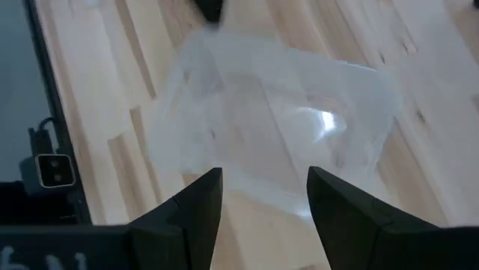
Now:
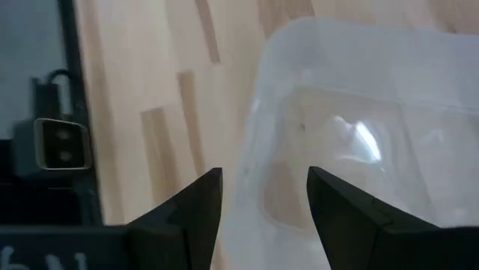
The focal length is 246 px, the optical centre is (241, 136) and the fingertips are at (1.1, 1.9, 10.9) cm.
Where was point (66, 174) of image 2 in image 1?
[62, 190]
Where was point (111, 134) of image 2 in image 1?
[89, 158]
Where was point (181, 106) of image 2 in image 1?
[134, 132]
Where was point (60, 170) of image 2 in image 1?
[57, 187]
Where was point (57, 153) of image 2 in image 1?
[52, 176]
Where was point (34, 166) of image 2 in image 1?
[38, 187]
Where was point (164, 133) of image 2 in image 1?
[125, 152]
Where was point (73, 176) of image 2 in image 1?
[67, 192]
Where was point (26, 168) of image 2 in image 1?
[32, 189]
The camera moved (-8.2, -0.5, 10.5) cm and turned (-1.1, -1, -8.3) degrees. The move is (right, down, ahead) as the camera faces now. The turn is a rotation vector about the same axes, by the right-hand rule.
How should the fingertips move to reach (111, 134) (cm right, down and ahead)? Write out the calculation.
Match in image 1: (89, 158)
Lens distortion: small, but the parallax is too slight for a reliable depth
Depth by eye ~ 25.4 cm
Right of the camera ~ -13.6 cm
Down from the camera ~ -0.2 cm
Offset = (right, down, depth) - fingertips = (-13.6, -0.2, 25.4) - (1.1, 1.9, 10.9) = (-14.7, -2.1, 14.5) cm
Between the fingers? no
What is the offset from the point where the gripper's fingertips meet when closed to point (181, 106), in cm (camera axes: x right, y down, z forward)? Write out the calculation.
Match in image 1: (134, 132)
Lens distortion: small
Without the rotation = (134, 132) rotated by (1.1, 1, 8.3) degrees = (141, 112)
Shift in x = 141 - 181 = -40 px
Pixels from centre = 141 - 241 = -100 px
Depth = (focal length * move right - pixels from centre * move ahead) / shift = (246 * (-8.2) - (-100) * 10.5) / (-40) = (-2017.2 - (-1050)) / (-40) = -967.2 / (-40) = 24.2 cm
Right of the camera = (x - centre x) * depth / focal length = (181 - 241) * 24.2 / 246 = -5.9 cm
Down from the camera = (y - centre y) * depth / focal length = (106 - 136) * 24.2 / 246 = -3.0 cm
Offset = (right, down, depth) - fingertips = (-5.9, -3.0, 24.2) - (1.1, 1.9, 10.9) = (-7.0, -4.9, 13.3) cm
Between the fingers? no
